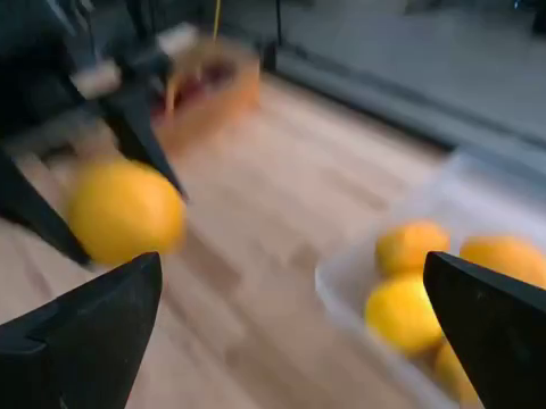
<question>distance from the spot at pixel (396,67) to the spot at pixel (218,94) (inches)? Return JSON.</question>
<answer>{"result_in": 86.8}</answer>
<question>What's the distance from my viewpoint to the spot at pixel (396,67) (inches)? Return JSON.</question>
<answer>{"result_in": 96.7}</answer>
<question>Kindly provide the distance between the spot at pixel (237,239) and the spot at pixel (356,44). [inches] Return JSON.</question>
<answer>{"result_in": 103.5}</answer>
